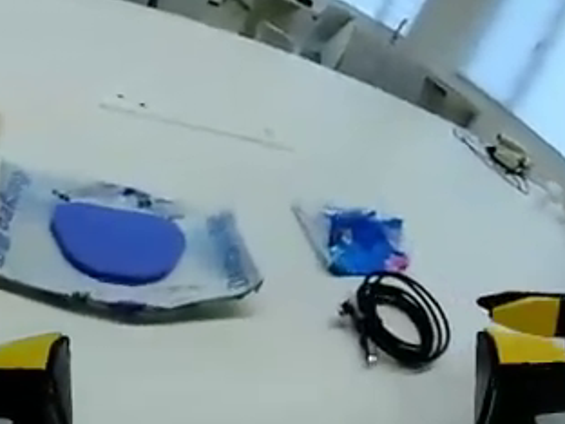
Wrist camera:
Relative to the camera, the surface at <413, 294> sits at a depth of 42.5 centimetres.
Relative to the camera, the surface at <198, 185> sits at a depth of 39.7 centimetres.
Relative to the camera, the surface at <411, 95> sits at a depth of 163.4 centimetres.
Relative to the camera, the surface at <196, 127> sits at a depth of 48.8 centimetres.
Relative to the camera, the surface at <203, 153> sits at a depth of 44.8 centimetres.
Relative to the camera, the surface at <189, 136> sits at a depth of 46.4 centimetres.
